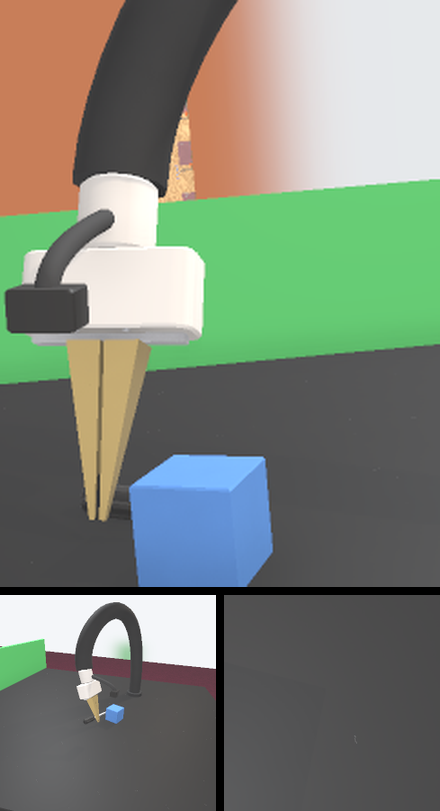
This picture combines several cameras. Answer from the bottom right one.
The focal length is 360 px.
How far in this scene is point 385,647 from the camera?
0.482 ft

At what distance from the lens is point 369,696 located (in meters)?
0.15

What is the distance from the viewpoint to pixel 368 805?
0.15 meters

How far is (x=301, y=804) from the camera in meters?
0.15

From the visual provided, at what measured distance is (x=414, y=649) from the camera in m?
0.15

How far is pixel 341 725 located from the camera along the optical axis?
147 mm

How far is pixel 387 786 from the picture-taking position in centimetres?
15.3
